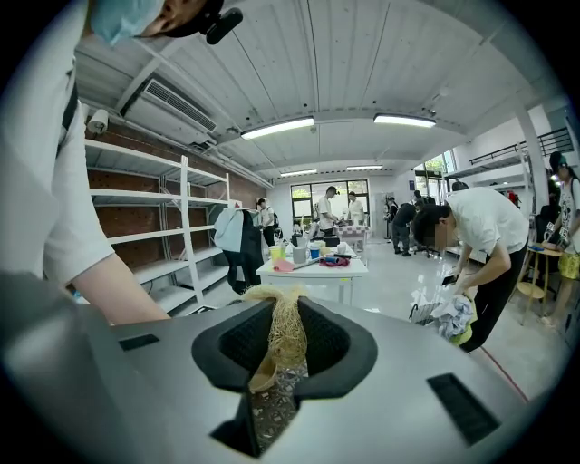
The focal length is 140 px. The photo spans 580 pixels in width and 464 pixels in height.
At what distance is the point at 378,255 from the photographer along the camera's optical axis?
2989 mm

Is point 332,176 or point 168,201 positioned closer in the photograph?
point 168,201

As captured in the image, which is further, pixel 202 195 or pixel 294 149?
pixel 294 149

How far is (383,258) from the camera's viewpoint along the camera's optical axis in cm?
270.0

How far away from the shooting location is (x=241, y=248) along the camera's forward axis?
114.4 centimetres

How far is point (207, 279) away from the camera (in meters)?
1.895

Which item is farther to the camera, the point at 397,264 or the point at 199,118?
the point at 397,264

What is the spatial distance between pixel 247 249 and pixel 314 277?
2.244ft

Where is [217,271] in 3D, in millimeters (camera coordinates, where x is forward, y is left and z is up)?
(2256, 1277, -767)

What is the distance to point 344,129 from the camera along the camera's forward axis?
7.888 ft

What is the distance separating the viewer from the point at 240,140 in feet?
8.683

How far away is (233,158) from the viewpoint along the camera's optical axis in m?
3.473

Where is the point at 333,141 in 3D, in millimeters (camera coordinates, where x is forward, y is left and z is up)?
(2961, -1098, 2159)

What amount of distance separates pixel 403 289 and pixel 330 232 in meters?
1.619

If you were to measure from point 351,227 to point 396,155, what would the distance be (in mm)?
3109

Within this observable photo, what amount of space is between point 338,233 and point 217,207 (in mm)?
2409

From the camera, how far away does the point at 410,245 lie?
103.72 inches

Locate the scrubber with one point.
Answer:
(285,334)
